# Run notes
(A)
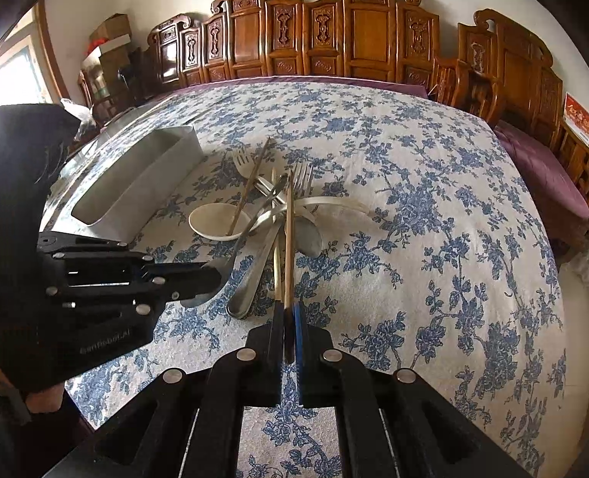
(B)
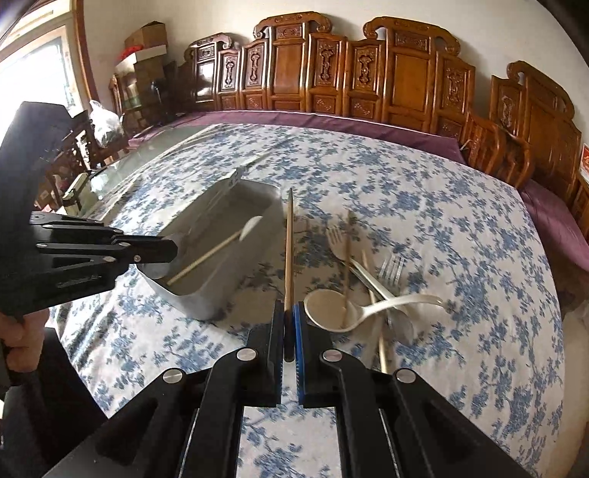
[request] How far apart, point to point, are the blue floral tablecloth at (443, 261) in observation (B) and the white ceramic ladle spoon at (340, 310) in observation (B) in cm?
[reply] around 18.4cm
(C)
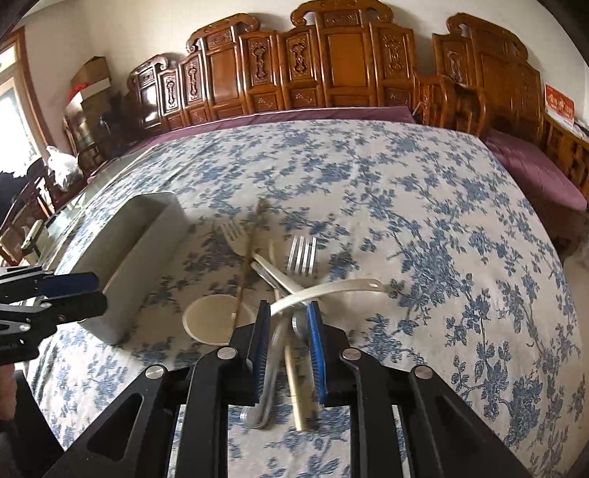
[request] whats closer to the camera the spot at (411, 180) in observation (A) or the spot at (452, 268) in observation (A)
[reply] the spot at (452, 268) in observation (A)
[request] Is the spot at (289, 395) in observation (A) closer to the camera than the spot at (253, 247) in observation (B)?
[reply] yes
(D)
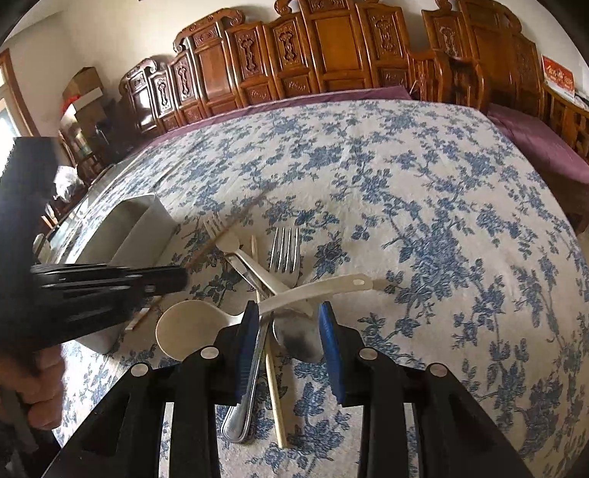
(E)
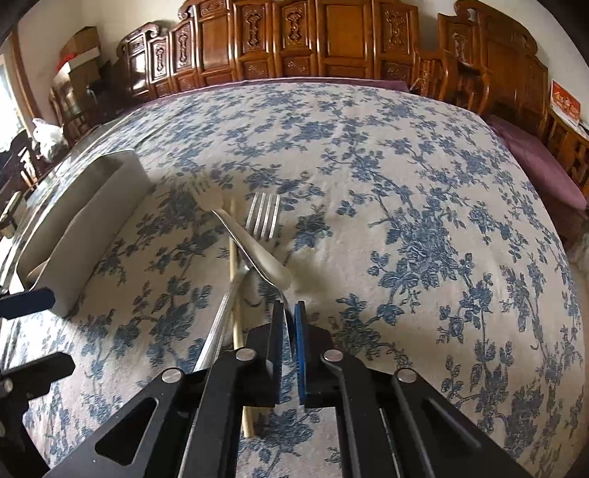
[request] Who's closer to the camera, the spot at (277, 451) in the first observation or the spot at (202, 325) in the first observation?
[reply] the spot at (277, 451) in the first observation
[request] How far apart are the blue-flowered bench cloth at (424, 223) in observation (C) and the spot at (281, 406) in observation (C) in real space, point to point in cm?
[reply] around 24.3cm
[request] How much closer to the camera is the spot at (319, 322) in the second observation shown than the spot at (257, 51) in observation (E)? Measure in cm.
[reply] 71.2cm
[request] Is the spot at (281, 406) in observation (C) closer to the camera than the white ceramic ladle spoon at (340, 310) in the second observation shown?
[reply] yes
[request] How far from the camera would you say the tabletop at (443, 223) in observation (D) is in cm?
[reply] around 19.6cm
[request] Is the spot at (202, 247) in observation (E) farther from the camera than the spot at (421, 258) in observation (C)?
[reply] no
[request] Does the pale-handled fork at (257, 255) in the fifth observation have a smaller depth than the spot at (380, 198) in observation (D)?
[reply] yes
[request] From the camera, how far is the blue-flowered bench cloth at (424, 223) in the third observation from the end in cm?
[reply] around 25.0cm
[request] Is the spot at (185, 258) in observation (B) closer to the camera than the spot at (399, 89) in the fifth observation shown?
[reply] yes
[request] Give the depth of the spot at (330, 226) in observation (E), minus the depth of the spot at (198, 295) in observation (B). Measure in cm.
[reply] -3.1cm
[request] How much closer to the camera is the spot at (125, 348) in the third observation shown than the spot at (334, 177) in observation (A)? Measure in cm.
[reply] 8.6cm
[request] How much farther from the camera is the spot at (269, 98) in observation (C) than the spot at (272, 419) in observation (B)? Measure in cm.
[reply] 96.1cm
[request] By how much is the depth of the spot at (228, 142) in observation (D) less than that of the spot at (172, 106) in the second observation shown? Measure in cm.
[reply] 104.8cm
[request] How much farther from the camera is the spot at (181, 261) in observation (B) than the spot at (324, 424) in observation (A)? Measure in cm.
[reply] 19.7cm
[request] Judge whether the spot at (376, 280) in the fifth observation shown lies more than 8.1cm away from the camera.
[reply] yes
